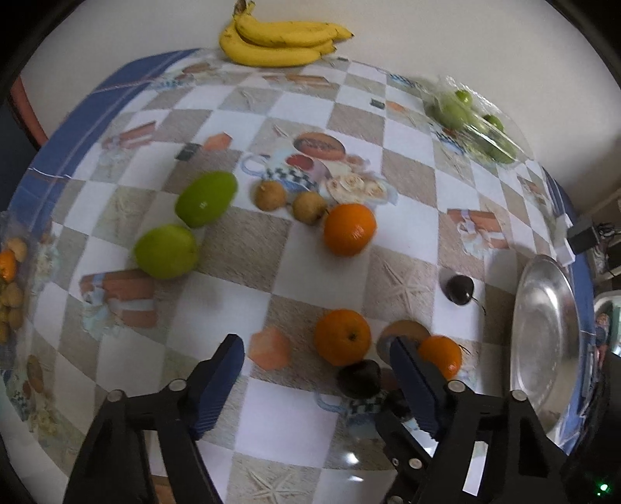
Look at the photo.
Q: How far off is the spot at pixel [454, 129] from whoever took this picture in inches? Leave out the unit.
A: 10
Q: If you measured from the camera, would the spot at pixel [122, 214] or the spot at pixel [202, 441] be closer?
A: spot at pixel [202, 441]
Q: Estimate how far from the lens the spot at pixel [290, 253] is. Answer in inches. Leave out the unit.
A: 7
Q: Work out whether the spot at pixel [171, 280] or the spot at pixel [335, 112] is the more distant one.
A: spot at pixel [335, 112]
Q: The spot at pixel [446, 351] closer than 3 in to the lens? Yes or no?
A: No.
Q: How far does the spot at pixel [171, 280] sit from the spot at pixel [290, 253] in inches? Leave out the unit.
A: 4
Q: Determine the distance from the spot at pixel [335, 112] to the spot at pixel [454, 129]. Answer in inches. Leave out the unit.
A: 8
